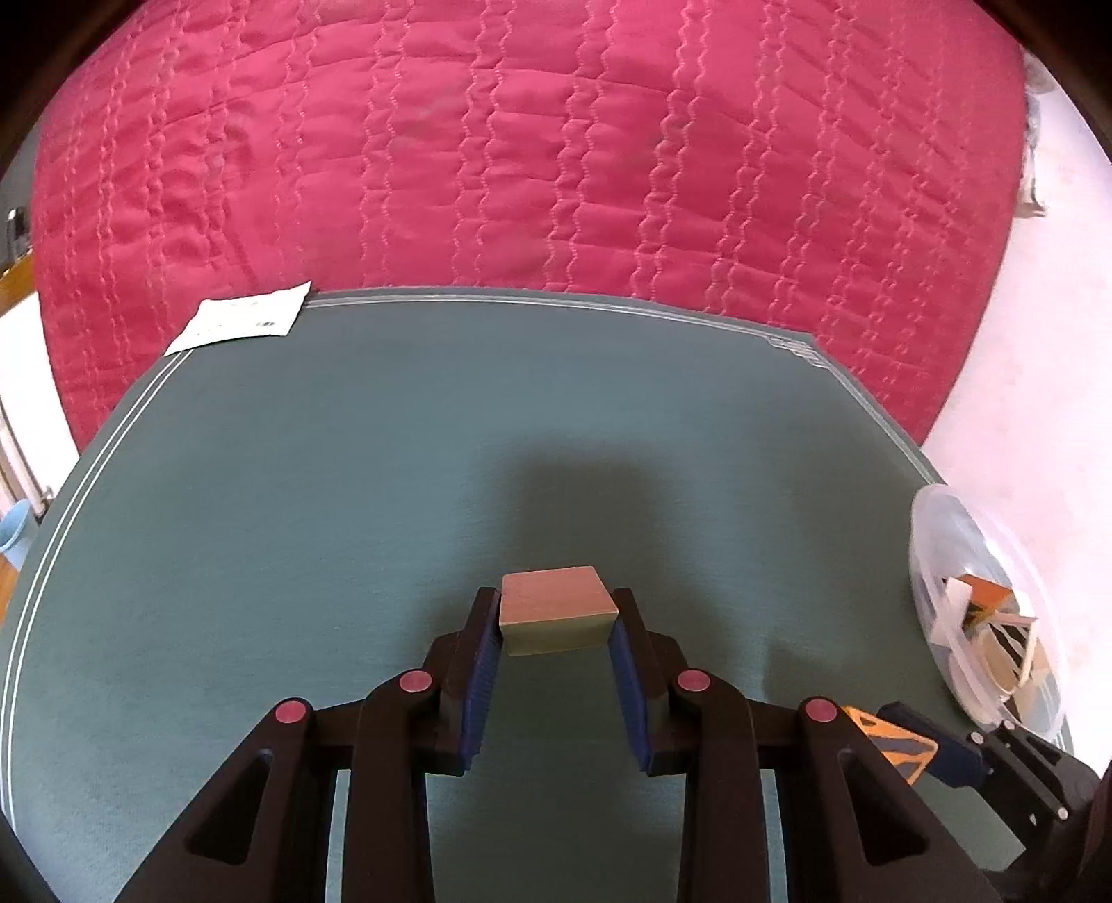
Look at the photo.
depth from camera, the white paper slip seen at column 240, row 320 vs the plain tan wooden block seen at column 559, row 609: farther
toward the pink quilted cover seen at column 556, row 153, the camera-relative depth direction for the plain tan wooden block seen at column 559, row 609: farther
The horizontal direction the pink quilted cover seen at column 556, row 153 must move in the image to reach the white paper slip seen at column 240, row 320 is left.
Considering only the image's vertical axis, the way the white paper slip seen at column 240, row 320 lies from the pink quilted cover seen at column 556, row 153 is down.
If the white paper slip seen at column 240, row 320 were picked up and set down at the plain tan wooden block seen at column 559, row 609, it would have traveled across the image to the right.
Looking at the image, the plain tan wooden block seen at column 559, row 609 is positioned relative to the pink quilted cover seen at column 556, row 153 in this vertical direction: down.
